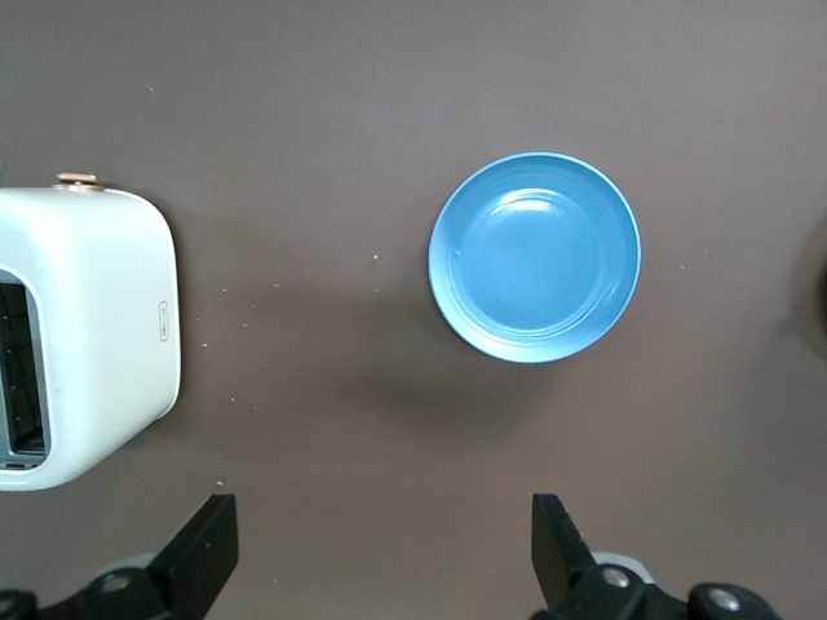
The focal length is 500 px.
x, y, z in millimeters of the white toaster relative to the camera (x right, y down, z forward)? (-239, 17, 363)
